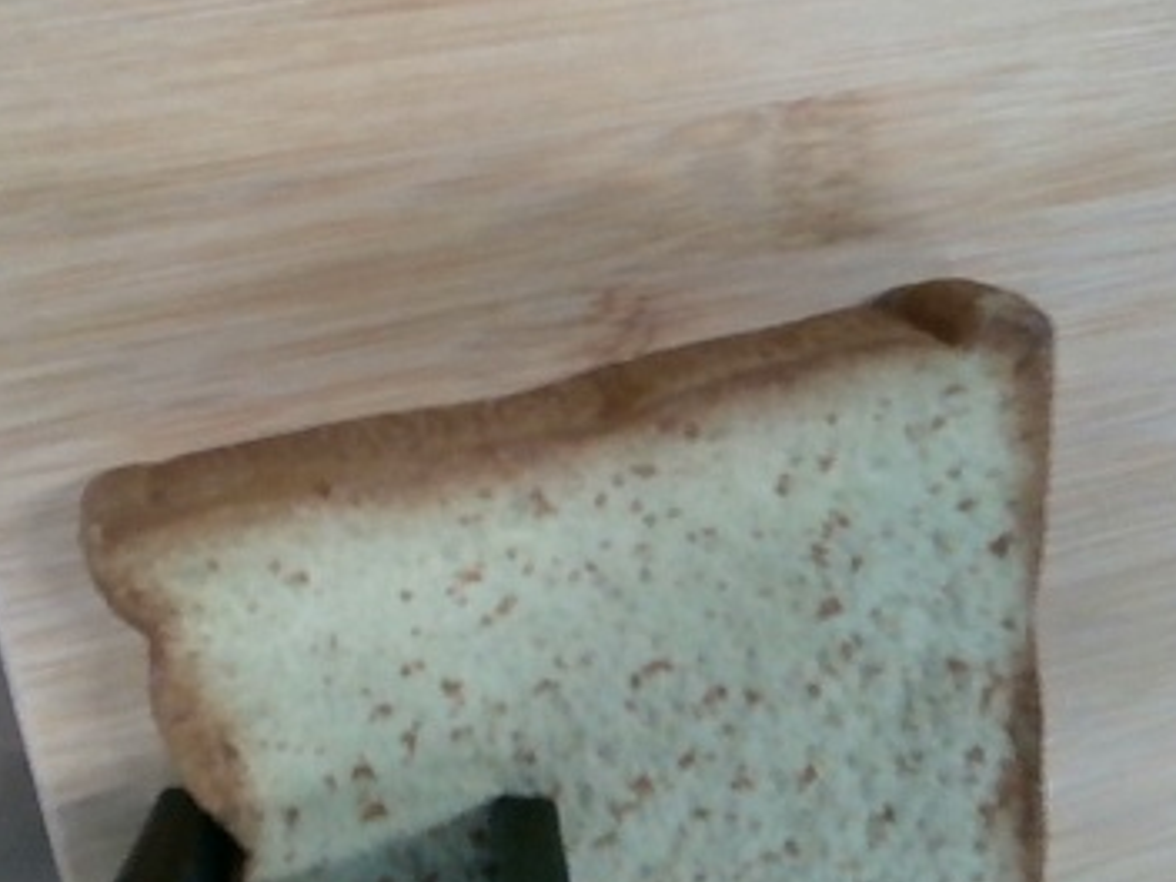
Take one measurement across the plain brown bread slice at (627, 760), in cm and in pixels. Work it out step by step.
Physical span ~ 10.1 cm
Endpoints: (244, 848), (1036, 667)
Span in the image = sqrt((1036 - 244)**2 + (848 - 667)**2) = 812 px
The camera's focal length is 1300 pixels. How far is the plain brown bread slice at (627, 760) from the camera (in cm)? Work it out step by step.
Distance from the camera = focal length * physical span / span in the image = 1300 * 10.1 / 812 = 16.2 cm
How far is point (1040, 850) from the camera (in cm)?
17.2
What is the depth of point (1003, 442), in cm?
15.5
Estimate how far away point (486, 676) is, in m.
0.150
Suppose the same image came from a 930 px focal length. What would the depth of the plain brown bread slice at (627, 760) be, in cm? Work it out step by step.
Distance from the camera = focal length * physical span / span in the image = 930 * 10.1 / 812 = 11.6 cm
